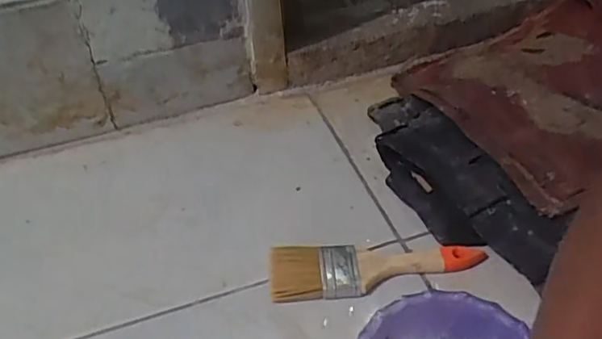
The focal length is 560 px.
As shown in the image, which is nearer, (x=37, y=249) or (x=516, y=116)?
(x=37, y=249)

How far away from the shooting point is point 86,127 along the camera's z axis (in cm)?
64.4

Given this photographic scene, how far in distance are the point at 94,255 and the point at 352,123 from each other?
315 mm

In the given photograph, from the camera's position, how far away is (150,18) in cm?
58.7

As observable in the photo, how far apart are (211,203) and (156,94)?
0.532 ft

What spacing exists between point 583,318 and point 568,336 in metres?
0.011

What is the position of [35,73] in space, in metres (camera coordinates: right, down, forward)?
(-0.278, -0.100, 0.588)

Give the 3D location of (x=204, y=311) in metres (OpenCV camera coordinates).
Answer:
(-0.081, 0.120, 0.474)

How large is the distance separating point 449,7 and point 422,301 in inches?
18.04

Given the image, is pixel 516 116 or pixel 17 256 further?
pixel 516 116

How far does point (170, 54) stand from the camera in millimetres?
624

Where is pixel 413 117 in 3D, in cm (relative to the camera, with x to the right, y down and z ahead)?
(12.3, -5.7, 61.6)

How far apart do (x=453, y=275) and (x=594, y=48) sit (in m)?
0.358

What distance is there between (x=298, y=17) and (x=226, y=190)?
320mm

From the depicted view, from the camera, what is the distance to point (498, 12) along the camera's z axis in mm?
736

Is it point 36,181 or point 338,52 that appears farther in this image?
point 338,52

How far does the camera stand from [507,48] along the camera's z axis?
701mm

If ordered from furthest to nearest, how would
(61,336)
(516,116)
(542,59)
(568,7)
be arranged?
(568,7) → (542,59) → (516,116) → (61,336)

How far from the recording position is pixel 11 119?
610 millimetres

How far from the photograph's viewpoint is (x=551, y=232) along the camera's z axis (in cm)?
47.9

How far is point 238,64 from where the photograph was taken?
2.176 feet

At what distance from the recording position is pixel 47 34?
56.5cm

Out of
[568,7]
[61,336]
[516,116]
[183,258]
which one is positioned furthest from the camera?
[568,7]
